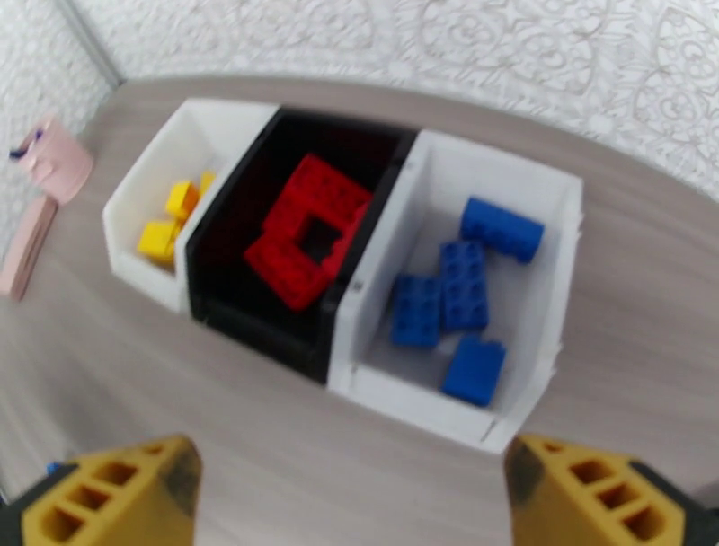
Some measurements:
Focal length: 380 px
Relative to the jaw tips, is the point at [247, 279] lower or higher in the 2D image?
The point at [247, 279] is higher in the 2D image.
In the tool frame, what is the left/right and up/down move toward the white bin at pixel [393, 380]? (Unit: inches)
The sideways and vertical offset from the gripper's axis to the white bin at pixel [393, 380] is 0.8 in right and 2.7 in down.
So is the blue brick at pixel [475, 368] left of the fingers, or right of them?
Right!
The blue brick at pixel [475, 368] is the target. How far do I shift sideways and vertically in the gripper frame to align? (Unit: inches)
The alignment correction needed for the blue brick at pixel [475, 368] in the tool frame is 2.9 in right and 2.6 in down.
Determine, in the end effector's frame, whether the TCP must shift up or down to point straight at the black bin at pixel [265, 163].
In the end effector's frame, the vertical direction toward the black bin at pixel [265, 163] is up.
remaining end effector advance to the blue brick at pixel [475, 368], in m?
Roughly 0.112 m ahead of the tips.
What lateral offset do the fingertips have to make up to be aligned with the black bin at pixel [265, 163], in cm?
For the black bin at pixel [265, 163]: 7.2 cm left.
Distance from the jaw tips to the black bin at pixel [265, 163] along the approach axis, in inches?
9.1 in forward.
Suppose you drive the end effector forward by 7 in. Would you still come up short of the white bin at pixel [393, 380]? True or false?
False.
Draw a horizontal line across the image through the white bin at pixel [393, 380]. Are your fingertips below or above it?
The fingertips appear below the white bin at pixel [393, 380] in the image.
